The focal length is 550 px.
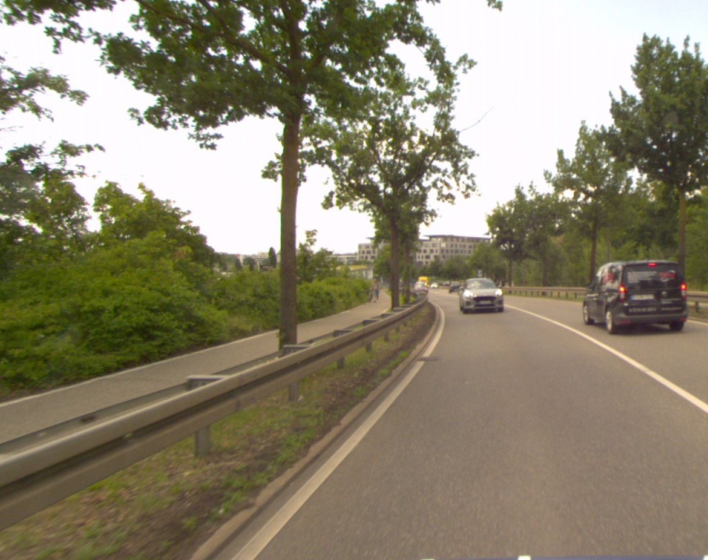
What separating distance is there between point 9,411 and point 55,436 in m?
1.67

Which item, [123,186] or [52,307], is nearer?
[52,307]

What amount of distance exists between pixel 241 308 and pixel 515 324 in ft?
27.3

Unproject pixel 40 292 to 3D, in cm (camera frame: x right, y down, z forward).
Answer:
(-454, 19, 1057)

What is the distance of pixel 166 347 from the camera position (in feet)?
38.3

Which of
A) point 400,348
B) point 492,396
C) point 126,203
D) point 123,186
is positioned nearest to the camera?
point 492,396

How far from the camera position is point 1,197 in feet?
37.7

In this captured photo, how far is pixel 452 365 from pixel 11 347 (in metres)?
6.23

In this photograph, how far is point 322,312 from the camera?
71.9 feet

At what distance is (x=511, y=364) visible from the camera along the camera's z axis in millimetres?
9960

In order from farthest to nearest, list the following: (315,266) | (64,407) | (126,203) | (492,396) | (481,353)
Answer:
(315,266), (126,203), (481,353), (64,407), (492,396)

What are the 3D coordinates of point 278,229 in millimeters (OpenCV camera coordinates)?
(-905, -715, 8444)

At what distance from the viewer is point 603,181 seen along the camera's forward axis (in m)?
27.6

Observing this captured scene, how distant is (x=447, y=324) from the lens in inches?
758

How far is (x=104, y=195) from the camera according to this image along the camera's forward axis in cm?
1616

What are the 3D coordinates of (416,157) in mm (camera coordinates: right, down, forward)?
(2176, -3978, 18158)

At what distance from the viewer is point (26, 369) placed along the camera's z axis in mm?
9045

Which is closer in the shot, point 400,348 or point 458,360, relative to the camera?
point 458,360

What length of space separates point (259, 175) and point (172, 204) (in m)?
3.01

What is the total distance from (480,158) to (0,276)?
615 inches

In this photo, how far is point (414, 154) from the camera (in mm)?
21115

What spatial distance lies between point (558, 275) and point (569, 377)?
52.3 meters

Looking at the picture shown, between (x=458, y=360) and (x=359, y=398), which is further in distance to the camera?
(x=458, y=360)
